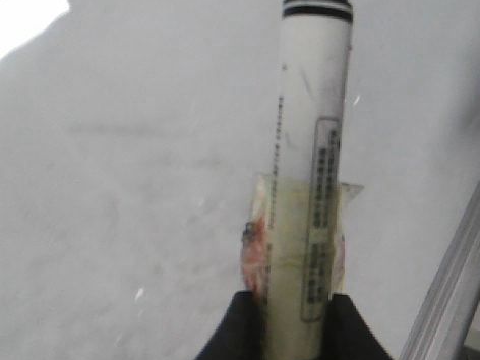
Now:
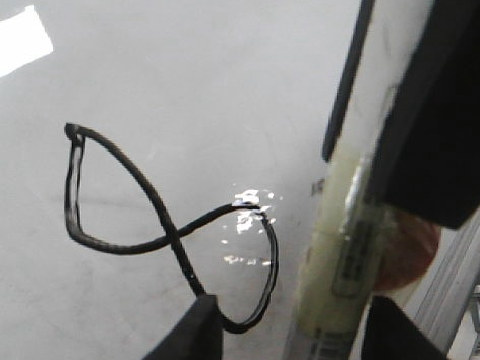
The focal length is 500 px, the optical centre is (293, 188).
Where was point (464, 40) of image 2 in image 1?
moved
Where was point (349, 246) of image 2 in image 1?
moved
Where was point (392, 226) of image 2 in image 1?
moved
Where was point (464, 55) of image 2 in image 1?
moved
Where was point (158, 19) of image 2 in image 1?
out of view
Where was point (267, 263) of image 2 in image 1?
hidden
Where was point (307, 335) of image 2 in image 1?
moved
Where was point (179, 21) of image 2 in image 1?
out of view
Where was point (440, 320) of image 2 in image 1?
out of view
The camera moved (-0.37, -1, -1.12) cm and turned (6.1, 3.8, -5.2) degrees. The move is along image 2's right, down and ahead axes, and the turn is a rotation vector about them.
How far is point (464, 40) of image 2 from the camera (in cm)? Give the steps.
In image 1: it moved, so can't triangulate
Depth ~ 7.9 cm
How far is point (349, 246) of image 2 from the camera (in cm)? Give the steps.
In image 1: it moved, so can't triangulate
Depth ~ 10.2 cm
